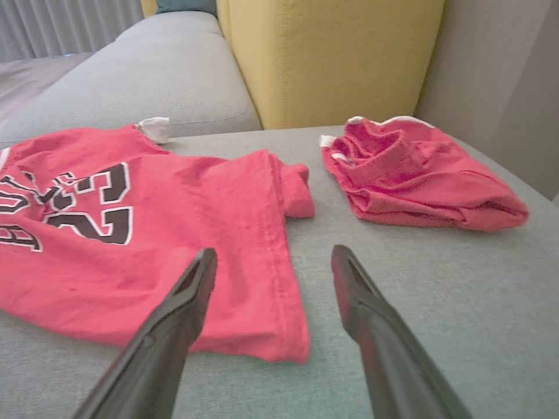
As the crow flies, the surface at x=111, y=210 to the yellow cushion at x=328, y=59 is 44 cm.
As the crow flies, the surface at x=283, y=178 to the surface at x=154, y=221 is 12 cm.
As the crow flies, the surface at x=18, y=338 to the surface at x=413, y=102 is 69 cm.
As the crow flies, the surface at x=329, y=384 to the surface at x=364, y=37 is 54 cm.
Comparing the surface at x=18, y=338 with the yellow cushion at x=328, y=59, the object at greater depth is the yellow cushion at x=328, y=59.
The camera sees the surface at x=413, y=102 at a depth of 61 cm.
